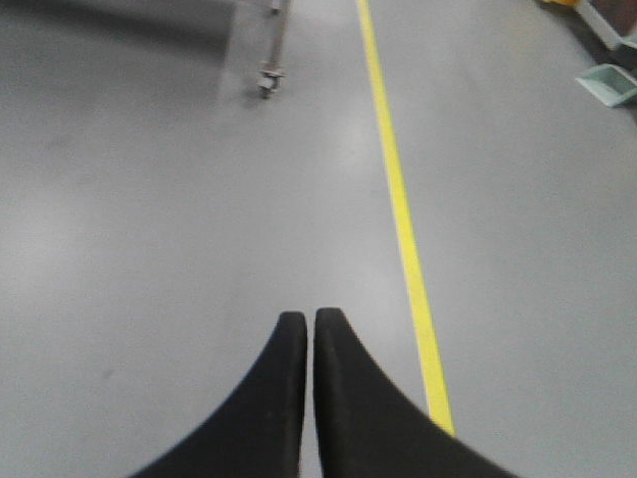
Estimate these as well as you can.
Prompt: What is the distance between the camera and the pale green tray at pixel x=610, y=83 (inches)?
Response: 111.1 inches

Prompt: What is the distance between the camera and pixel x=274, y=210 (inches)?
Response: 60.8 inches

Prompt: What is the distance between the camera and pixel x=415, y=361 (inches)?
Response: 52.3 inches

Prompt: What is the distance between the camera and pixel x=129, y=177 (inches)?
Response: 58.2 inches

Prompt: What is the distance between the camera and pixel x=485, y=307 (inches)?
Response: 59.5 inches

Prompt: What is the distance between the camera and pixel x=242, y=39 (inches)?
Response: 86.2 inches

